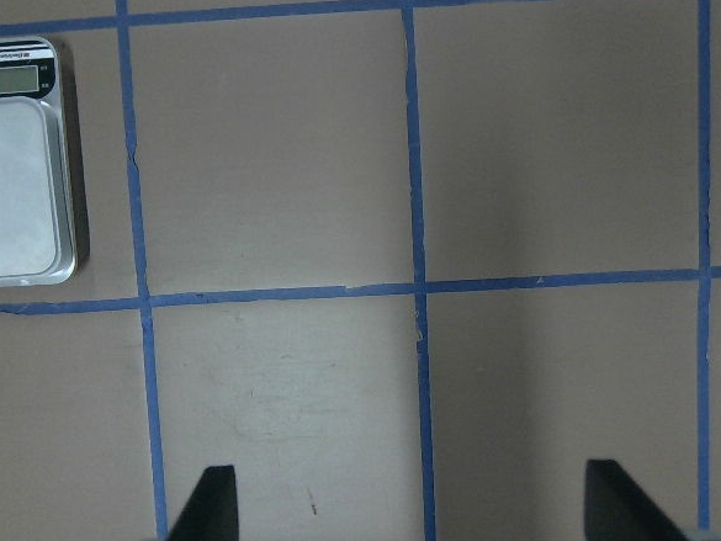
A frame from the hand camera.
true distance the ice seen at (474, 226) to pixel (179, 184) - No ice visible.
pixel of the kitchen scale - (14, 170)
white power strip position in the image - White power strip not visible.
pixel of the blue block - Not found.
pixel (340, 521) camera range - 0.513 m.
